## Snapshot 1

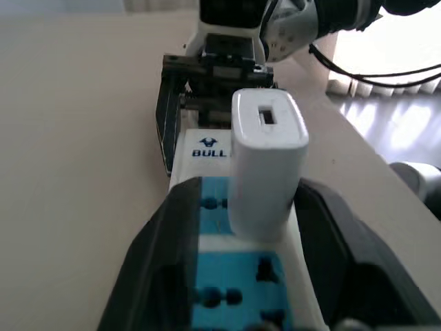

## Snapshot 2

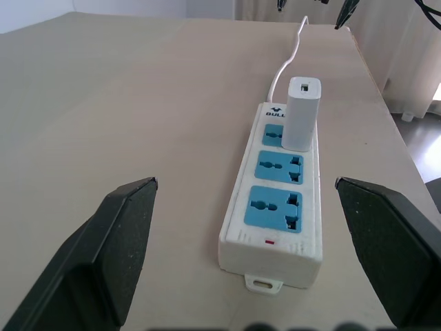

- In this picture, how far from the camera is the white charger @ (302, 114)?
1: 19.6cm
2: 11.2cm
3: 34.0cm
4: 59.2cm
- 1
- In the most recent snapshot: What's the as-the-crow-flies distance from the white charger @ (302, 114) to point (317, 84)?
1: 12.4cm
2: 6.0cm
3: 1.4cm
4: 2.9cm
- 4
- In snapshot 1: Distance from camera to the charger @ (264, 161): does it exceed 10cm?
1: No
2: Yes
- 1
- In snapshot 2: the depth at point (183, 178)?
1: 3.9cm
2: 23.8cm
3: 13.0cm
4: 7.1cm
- 2
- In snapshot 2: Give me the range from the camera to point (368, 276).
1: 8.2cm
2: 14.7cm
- 1
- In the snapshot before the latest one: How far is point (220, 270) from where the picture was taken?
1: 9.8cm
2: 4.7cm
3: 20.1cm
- 1
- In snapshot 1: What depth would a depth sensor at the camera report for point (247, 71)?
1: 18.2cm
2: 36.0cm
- 1
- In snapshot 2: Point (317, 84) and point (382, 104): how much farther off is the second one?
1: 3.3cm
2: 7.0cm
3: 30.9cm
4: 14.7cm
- 4
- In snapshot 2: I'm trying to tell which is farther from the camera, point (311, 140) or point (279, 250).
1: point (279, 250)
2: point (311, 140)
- 2
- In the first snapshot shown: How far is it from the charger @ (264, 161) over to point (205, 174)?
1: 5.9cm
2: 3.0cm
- 1
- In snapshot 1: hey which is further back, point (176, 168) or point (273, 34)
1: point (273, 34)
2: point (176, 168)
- 1
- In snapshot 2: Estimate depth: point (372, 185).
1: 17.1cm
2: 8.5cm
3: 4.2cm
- 2
